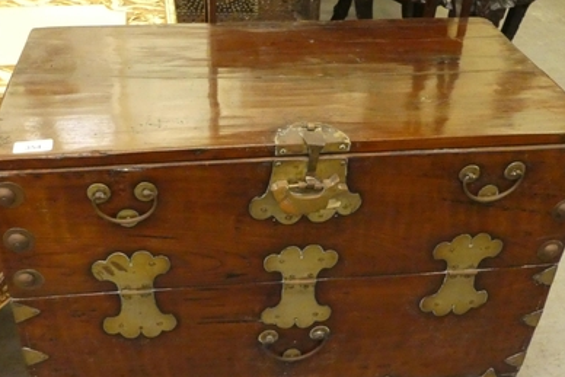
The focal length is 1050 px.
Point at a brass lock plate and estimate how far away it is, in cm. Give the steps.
Position in the image: (307, 176)
Endpoints: (281, 223), (334, 128)
Apparent span = √((334 − 281)² + (223 − 128)²) = 109 px
Real span ≈ 14.2 cm
Depth = focal length × real span ÷ apparent span = 1050 × 14.2 ÷ 109 = 136.8 cm
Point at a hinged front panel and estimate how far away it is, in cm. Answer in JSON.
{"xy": [240, 242], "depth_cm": 143.9}
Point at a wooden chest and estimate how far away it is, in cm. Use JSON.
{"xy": [278, 220], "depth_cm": 142.4}
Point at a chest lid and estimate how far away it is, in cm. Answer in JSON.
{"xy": [274, 93], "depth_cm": 147.1}
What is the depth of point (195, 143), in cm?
135.1
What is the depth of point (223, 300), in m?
1.503
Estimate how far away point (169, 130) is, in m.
1.377
